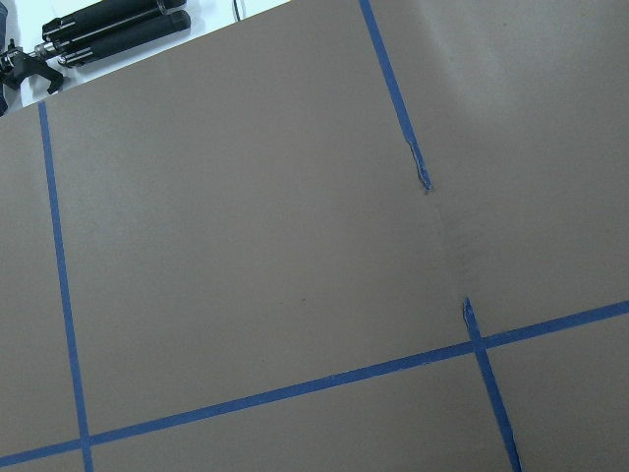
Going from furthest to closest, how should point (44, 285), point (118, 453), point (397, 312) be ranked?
point (44, 285) > point (118, 453) > point (397, 312)

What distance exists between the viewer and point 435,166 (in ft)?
1.435

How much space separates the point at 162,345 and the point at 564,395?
37.4cm

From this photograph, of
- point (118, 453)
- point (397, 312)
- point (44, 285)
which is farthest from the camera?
point (44, 285)

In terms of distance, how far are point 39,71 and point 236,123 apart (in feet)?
1.165

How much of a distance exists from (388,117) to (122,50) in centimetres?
42.2

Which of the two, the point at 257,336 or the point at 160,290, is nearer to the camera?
the point at 257,336

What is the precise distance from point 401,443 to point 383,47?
383 millimetres

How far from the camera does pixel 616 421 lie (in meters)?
0.369

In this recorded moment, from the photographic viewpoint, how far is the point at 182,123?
507 millimetres

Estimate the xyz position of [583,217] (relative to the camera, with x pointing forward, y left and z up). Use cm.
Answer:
(40.1, -23.6, 1.8)

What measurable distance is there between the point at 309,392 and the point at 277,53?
353mm

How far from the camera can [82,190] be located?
0.520 m

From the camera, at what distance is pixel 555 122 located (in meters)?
0.420

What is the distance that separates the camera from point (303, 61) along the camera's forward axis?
0.488 metres

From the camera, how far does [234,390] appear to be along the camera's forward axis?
44.2cm

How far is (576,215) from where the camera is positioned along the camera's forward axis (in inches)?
15.86

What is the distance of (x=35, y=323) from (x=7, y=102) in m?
0.387

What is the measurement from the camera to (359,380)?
1.374 ft

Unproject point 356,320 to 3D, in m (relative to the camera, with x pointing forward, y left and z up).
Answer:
(0.429, -0.039, -0.076)

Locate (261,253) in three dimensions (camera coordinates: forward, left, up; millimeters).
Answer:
(461, 54, -15)

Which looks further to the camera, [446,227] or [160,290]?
[160,290]

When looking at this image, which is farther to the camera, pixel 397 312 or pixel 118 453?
pixel 118 453
